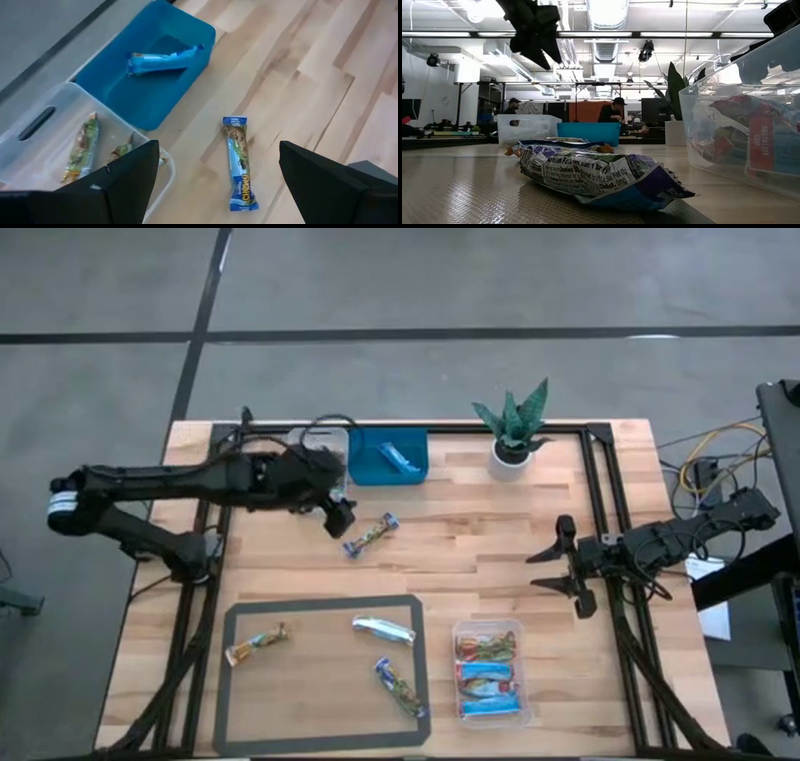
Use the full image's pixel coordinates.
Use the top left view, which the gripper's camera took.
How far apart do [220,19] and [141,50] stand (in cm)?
16.3

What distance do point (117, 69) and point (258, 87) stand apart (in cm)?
24.0

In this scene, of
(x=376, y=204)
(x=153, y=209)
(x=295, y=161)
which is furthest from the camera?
(x=153, y=209)

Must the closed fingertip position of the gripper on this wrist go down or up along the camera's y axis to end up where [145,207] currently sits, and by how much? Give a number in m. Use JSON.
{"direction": "down", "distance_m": 0.022}

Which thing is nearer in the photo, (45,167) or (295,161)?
(295,161)

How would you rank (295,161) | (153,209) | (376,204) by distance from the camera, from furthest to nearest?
(153,209)
(295,161)
(376,204)

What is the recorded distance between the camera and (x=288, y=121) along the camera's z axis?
31.6 cm

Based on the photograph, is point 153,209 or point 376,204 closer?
point 376,204

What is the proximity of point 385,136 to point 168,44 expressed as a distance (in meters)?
0.383

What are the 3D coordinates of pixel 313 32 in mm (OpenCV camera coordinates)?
(210, -153, 373)

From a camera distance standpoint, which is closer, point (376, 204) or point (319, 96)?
point (376, 204)

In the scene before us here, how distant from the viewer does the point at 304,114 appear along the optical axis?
319 millimetres

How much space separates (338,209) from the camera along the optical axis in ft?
0.216

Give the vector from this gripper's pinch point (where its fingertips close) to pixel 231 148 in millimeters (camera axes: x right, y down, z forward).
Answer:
(35, 30, 177)

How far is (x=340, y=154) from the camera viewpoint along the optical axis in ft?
0.972

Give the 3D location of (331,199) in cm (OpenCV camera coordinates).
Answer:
(4.5, 2.9, 6.8)

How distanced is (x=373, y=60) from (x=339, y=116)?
13.1 centimetres

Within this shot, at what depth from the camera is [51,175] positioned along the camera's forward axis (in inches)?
11.70

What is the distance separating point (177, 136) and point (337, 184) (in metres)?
0.262

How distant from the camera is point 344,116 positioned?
12.43 inches

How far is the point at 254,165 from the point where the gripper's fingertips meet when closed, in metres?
0.206

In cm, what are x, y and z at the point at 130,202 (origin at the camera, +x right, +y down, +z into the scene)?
(-2.5, 3.2, 7.2)

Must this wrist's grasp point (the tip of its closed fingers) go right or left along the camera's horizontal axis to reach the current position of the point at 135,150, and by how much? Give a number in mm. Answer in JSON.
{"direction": "left", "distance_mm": 39}

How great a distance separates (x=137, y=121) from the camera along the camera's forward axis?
1.046 feet

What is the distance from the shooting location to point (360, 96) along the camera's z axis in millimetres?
326

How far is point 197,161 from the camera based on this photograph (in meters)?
0.300

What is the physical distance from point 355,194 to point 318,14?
0.432 meters
